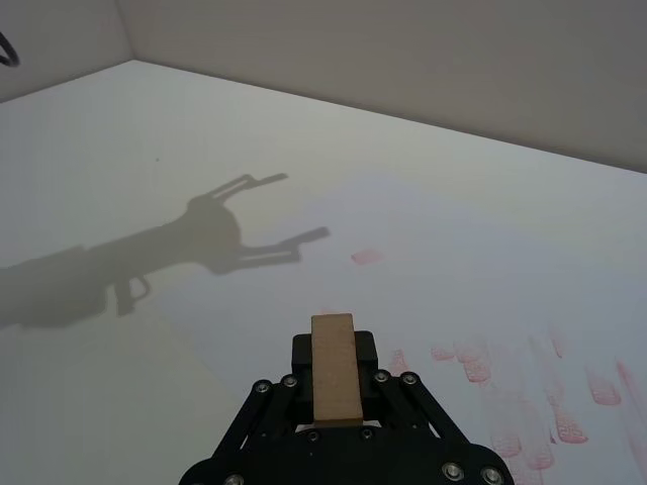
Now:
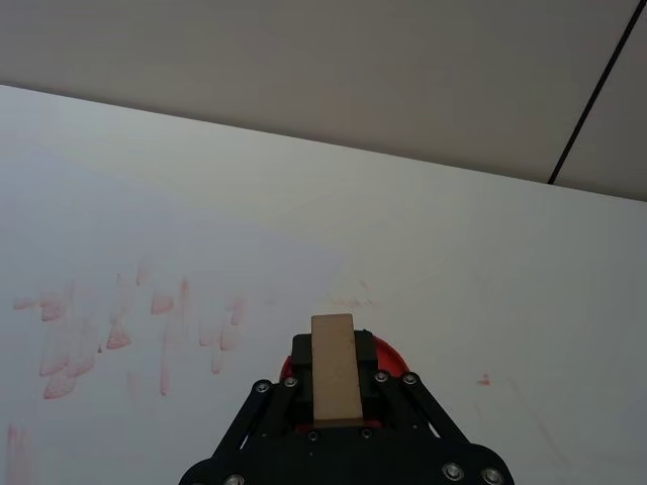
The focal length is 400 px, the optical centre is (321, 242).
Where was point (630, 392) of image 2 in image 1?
out of view
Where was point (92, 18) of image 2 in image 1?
[437, 38]
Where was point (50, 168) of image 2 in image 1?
[390, 189]
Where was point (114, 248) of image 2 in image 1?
[500, 296]
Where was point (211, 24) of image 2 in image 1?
[593, 42]
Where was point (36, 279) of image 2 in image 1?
[433, 320]
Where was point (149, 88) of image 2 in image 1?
[472, 109]
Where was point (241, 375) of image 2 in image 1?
out of view
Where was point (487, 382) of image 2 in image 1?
out of view
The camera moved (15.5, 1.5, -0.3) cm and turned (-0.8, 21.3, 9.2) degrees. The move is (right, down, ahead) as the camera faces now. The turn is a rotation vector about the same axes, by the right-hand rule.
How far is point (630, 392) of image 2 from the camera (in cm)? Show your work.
Match in image 1: out of view, so can't triangulate
Estimated depth ≈ 21.0 cm
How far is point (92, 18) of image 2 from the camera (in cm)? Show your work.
Match in image 1: (437, 38)
Lens distortion: small
With the camera's turn undone = (437, 38) rotated by (0.8, -21.3, -9.2) degrees = (252, 32)
Parallax in x = 252 - 92 = 160 px
Pixels from centre = 252 - 321 = -69 px
Depth = (focal length × move right - pixels from centre × move ahead) / parallax = (400 × 15.5 - (-69) × (-0.3)) / 160 = (6200 - 20.7) / 160 = 6179.3 / 160 = 38.6 cm
